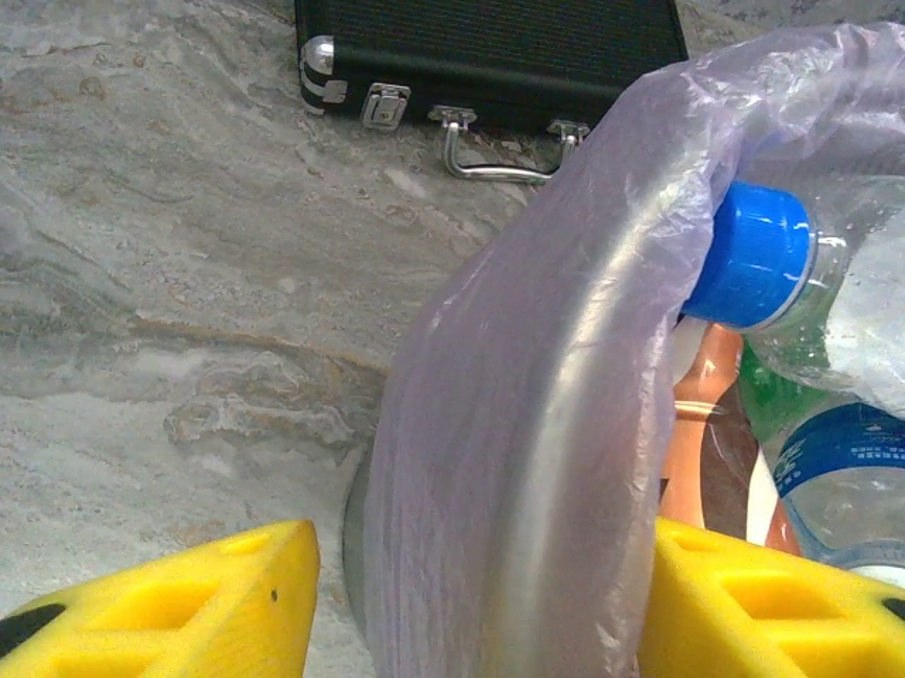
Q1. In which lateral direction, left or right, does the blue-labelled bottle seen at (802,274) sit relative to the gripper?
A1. right

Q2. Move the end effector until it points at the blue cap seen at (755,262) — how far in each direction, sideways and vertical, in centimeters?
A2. right: 5.6; up: 3.9

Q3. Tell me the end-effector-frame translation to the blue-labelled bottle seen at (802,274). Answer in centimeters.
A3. right: 6.6; up: 3.6; forward: 3.6

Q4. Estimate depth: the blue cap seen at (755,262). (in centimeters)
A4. 10.7

